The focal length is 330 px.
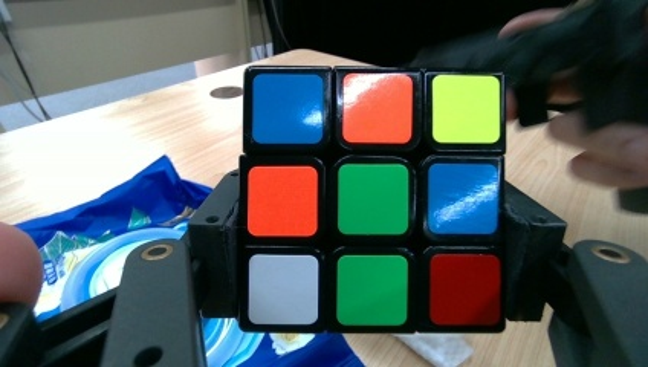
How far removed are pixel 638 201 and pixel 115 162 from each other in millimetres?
396

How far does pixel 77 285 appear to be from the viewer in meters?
0.170

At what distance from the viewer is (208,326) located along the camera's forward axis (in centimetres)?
16.6

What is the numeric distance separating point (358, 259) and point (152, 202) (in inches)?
8.34

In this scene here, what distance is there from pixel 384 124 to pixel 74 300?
177mm

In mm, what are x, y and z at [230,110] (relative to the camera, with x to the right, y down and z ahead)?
(-120, -93, 423)

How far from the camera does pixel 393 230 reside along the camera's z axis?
3.02 inches

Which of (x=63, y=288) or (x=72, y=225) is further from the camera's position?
(x=72, y=225)

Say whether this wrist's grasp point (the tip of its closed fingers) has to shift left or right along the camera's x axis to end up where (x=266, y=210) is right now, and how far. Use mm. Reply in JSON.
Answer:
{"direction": "left", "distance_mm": 23}

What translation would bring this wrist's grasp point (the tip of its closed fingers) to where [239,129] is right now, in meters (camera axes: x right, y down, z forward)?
(-0.107, -0.070, 0.269)

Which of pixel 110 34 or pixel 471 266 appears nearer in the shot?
pixel 471 266

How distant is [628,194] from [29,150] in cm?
48.9

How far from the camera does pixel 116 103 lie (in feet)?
1.434

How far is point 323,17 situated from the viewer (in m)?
1.241

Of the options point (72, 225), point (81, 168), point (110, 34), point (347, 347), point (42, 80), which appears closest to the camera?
point (347, 347)

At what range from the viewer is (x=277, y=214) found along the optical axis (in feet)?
0.254

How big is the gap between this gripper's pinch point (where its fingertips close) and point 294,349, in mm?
77

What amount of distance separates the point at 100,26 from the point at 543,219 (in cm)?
167.6

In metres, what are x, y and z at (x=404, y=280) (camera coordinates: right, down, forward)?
(0.018, 0.022, 0.076)

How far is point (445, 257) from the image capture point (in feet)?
0.247

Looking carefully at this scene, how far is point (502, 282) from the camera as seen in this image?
76 mm

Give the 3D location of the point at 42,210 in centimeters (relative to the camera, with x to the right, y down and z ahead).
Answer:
(-22.5, 2.1, 26.3)

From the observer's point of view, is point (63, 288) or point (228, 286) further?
point (63, 288)

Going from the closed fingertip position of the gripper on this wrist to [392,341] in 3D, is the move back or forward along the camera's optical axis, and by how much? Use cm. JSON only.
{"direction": "forward", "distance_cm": 7.1}

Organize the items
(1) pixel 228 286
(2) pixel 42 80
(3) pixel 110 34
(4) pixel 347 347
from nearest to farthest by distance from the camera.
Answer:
(1) pixel 228 286, (4) pixel 347 347, (2) pixel 42 80, (3) pixel 110 34

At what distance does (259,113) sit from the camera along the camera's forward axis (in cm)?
7.7

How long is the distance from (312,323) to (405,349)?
0.420 ft
